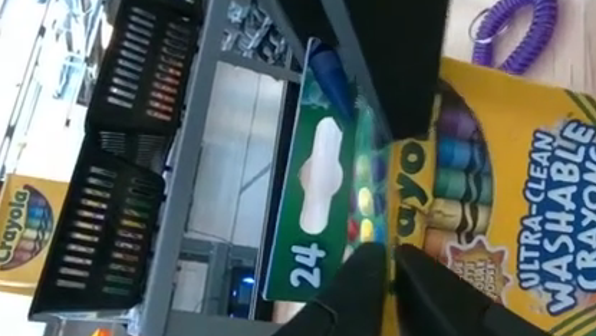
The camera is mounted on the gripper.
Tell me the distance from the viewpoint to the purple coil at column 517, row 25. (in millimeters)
Its depth is about 224 mm.

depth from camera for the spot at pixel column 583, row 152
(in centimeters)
Maybe 11.8 cm.

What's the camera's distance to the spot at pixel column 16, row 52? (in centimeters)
The spot at pixel column 16, row 52 sits about 294.1 cm away.

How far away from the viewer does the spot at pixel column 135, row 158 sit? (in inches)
It's about 12.9 in away.

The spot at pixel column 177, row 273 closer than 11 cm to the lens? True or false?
False.

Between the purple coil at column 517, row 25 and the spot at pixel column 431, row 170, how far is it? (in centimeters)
Straight line: 15.3 cm.

